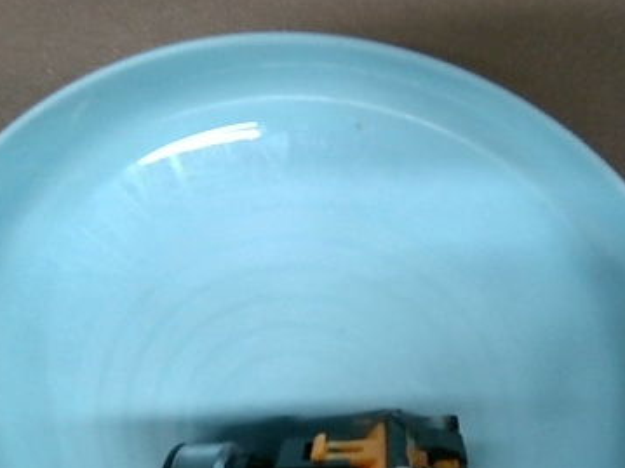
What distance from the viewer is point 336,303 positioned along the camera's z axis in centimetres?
14.9

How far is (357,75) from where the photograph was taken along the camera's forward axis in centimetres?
13.2

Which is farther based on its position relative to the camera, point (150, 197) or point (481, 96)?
point (150, 197)

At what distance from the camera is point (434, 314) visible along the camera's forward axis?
14.6 cm

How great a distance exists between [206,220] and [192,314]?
0.074 feet

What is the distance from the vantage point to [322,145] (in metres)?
0.140

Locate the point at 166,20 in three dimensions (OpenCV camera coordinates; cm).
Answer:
(-3.1, -4.5, 14.8)

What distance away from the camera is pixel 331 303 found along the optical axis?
14.9cm

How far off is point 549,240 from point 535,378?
0.032 metres

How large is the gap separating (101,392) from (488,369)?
91 millimetres

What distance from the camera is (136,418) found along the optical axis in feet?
0.534

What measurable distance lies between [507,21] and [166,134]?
74 millimetres

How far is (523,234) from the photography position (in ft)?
0.449

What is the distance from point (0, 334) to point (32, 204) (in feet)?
0.110

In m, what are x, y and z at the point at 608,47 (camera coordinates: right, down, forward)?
(0.060, -0.038, 0.136)

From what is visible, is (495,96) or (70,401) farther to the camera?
(70,401)

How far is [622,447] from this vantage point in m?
0.143

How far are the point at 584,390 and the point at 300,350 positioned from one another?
6.4 cm

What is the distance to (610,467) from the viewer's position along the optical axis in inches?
5.70

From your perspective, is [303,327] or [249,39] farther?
[303,327]

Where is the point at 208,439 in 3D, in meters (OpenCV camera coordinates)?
(-0.025, 0.050, 0.162)
